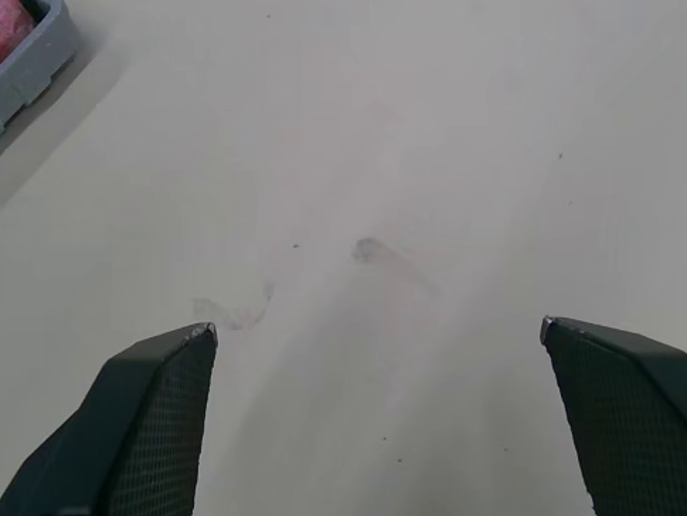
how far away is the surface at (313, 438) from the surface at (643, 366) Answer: They're about 4.1 in apart.
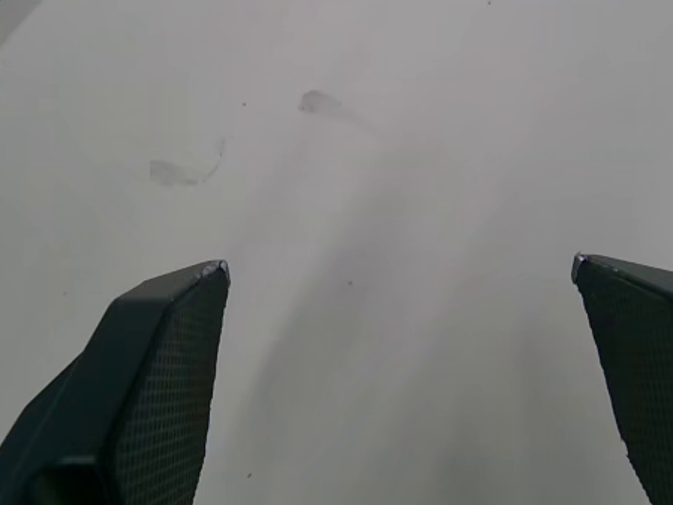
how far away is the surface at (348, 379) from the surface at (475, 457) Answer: They're about 1.5 in apart.
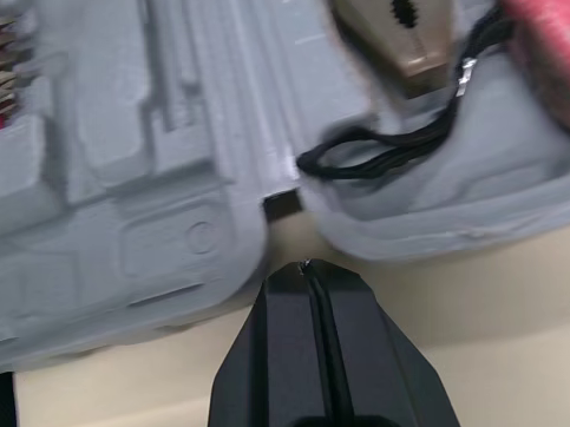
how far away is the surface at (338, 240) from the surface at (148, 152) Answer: They're about 2.6 in apart.
